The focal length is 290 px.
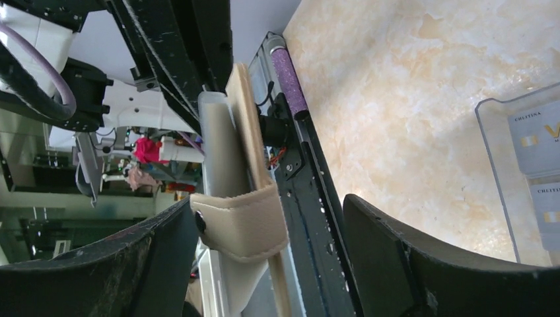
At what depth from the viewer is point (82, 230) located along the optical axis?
198.96 inches

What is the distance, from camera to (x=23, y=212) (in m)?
4.629

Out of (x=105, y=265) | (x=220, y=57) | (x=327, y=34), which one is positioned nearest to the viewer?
(x=105, y=265)

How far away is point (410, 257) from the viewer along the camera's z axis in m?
0.078

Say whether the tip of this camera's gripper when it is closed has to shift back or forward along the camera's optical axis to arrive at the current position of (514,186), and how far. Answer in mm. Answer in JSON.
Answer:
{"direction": "forward", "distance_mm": 115}

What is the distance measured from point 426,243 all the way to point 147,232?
8.7 cm

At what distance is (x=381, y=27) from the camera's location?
42.5 centimetres

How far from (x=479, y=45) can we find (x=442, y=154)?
122 millimetres

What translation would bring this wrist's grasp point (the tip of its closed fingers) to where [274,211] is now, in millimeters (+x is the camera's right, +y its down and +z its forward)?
(2, -4, -55)

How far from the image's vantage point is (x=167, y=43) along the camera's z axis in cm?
15.9

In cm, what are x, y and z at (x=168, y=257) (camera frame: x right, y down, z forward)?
(-4.1, 3.5, 10.3)

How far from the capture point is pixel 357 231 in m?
0.127

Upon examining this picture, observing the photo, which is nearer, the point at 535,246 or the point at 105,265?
the point at 105,265

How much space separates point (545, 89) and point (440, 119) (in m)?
0.095

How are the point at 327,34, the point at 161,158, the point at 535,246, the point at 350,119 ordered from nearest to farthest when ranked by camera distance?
the point at 535,246 < the point at 350,119 < the point at 327,34 < the point at 161,158

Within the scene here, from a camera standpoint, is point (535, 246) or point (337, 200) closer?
point (535, 246)

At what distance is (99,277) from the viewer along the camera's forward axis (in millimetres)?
64

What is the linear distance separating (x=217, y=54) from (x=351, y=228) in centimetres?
12.8

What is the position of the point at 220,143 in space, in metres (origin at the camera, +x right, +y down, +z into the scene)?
(-0.023, -0.006, 0.109)

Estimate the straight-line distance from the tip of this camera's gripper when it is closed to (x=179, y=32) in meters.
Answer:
0.106

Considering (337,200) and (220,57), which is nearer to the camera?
(220,57)

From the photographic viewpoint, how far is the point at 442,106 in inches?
13.07

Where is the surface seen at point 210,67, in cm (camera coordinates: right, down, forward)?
(-4.3, -5.8, 17.7)

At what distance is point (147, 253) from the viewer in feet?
0.284

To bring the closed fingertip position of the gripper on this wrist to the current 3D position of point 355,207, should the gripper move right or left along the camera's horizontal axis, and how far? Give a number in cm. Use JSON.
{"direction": "right", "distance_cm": 3.8}

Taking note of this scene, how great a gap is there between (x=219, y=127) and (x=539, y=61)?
310mm

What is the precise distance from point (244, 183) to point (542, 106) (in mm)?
277
